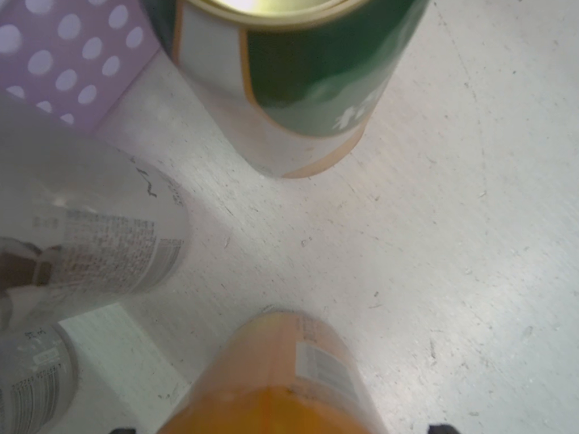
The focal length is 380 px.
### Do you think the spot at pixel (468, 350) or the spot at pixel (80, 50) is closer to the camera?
the spot at pixel (80, 50)

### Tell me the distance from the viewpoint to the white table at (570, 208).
approx. 179 mm

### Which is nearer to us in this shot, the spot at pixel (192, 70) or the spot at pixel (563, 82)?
the spot at pixel (192, 70)

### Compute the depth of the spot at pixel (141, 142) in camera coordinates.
approx. 177 mm

